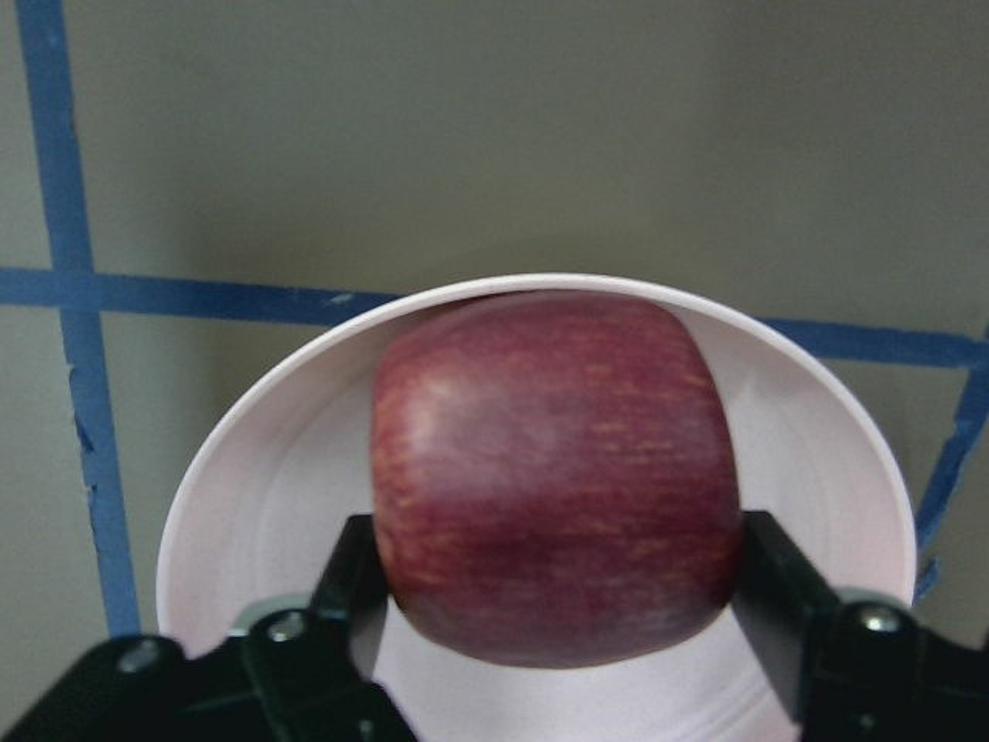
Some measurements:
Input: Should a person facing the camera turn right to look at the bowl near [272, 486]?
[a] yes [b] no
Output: a
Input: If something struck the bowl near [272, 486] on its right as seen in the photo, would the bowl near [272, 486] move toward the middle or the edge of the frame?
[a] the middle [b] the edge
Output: b
